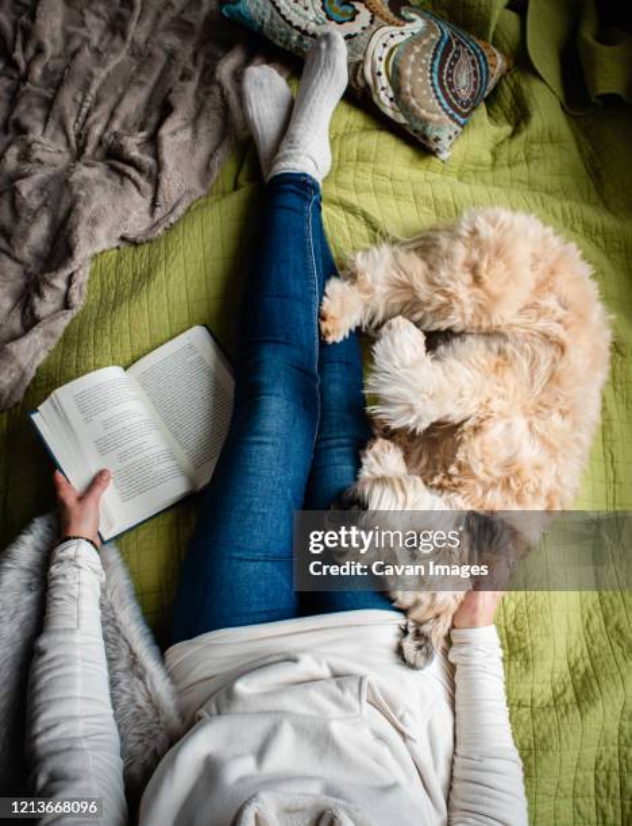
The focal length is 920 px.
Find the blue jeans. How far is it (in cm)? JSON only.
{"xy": [278, 436], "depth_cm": 127.5}
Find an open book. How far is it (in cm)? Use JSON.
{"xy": [142, 427], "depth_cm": 134.8}
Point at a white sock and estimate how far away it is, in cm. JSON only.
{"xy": [315, 109], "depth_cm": 151.2}
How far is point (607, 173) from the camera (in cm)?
162.8
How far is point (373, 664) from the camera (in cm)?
115.7
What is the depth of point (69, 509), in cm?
126.6
